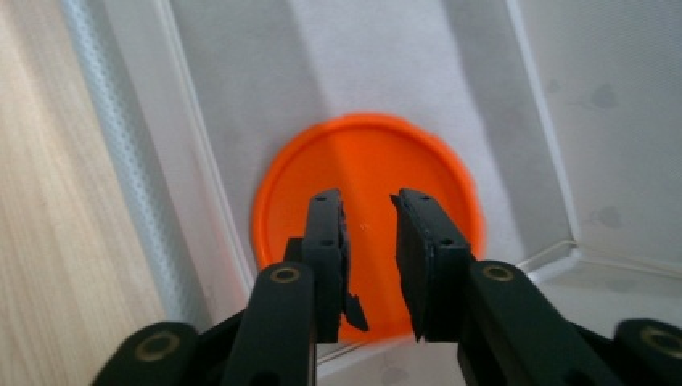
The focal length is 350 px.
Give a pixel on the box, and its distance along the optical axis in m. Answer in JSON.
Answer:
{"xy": [242, 65], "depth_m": 0.250}

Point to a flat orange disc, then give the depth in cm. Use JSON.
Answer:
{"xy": [365, 158], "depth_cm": 26.1}

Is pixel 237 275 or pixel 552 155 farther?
pixel 552 155

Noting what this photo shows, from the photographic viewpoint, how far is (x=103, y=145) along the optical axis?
23.1 cm

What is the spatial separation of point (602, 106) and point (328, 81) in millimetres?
202

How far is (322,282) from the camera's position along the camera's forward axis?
0.251 ft

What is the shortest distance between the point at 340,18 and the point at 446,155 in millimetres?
132

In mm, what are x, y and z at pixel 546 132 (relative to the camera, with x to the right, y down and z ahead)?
(177, -52, 299)

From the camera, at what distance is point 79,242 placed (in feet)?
0.742

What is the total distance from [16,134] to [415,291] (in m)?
0.268

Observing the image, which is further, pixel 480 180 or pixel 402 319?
pixel 480 180

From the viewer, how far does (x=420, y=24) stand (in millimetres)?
280

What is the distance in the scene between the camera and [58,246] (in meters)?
0.223

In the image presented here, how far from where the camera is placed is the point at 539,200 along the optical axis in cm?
29.9

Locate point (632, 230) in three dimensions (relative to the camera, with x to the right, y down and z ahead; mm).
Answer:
(221, 29, 263)

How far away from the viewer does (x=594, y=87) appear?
254 mm

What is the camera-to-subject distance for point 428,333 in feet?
0.261

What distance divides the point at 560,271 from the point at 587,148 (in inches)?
4.17

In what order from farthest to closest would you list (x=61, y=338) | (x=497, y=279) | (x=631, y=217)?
(x=631, y=217), (x=61, y=338), (x=497, y=279)
